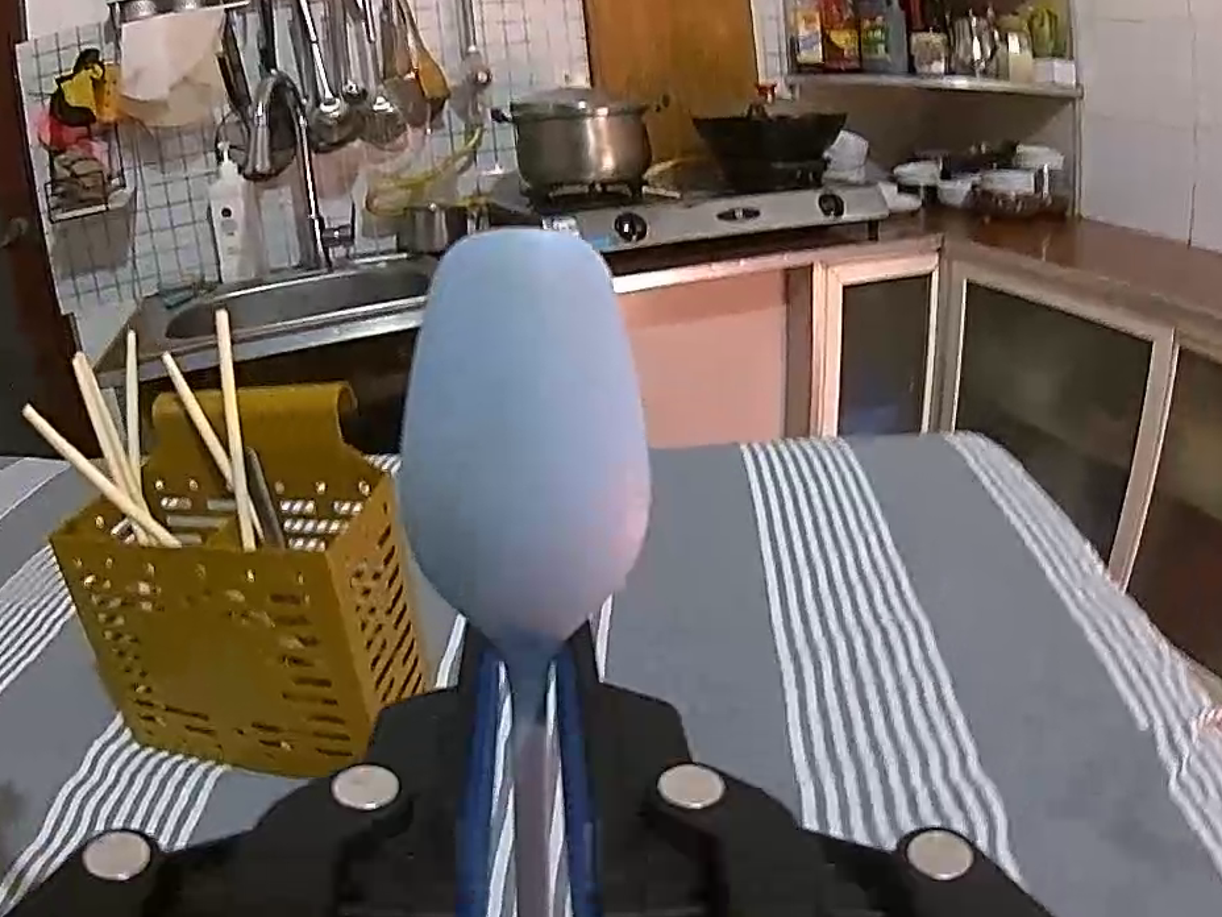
In reality, the pot at pixel x=573, y=140 is 0.230 m wide.
Comparing how far the pot at pixel x=573, y=140 and the pale blue spoon at pixel x=522, y=419 are from the camera, the farther is the pot.
Measured from the camera, the basket at pixel x=266, y=658 is 0.312 m away.
